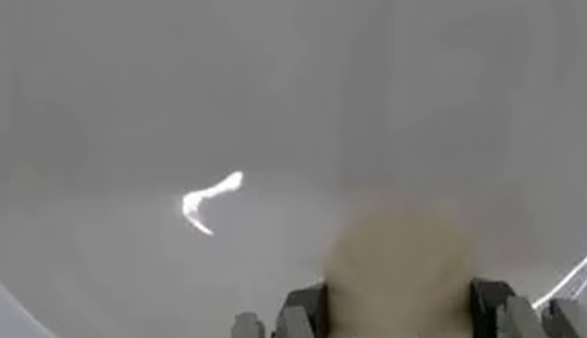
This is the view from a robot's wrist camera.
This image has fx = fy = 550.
Report the point-to-point distance between the white plate at [171, 105] and the surface at [157, 138]. (in millimeters) Roughly is fine.
That's roughly 15 mm.
Depth estimate for the surface at [86, 171], please. (in millimeters) Roughly is fine.
237 mm, roughly.
How far from the camera would you say the surface at [161, 241] is, in millimeters? Roughly is fine.
About 244 mm.
